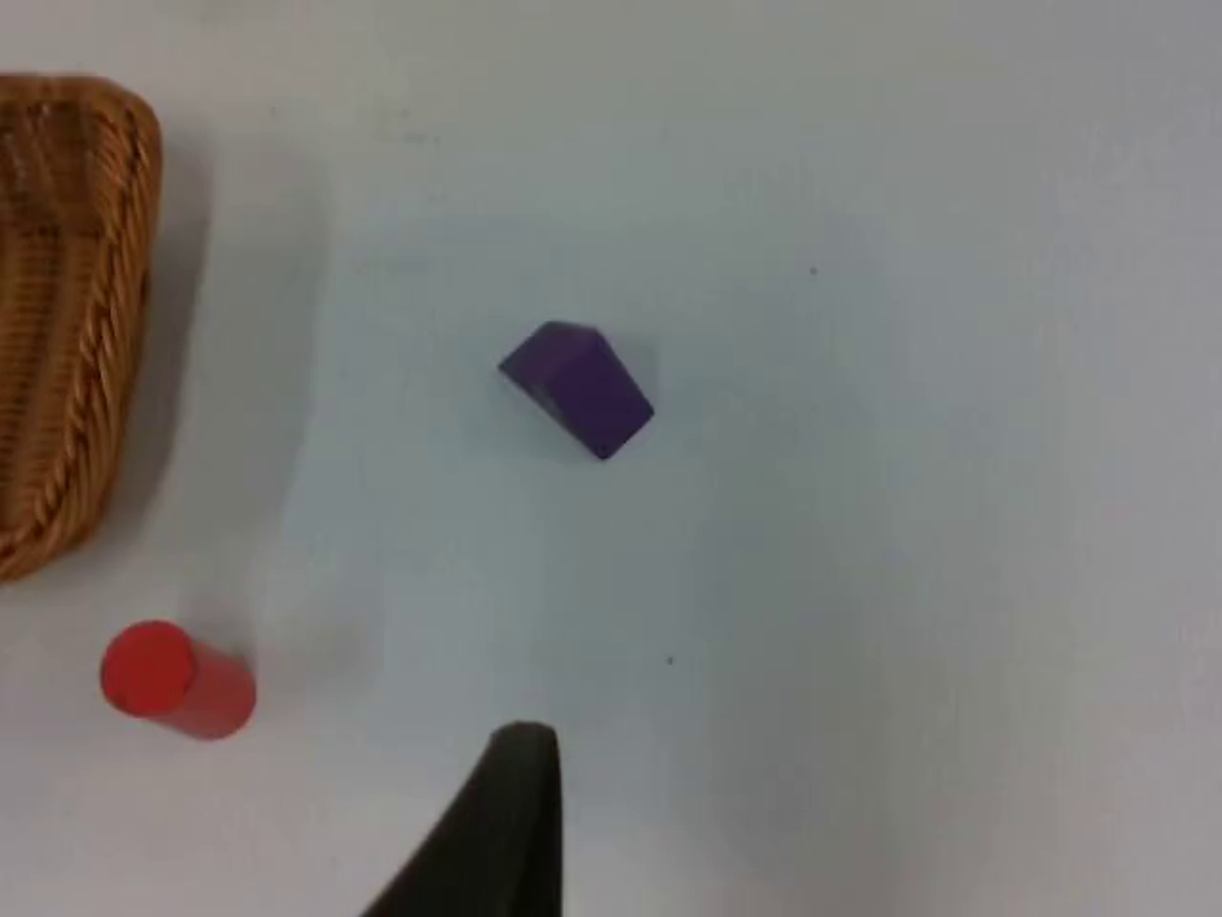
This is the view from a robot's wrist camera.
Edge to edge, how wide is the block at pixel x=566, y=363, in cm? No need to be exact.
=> 3 cm
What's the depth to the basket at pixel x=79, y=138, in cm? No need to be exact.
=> 45 cm
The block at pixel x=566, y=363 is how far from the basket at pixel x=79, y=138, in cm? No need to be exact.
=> 21 cm
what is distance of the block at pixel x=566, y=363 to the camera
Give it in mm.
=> 412 mm
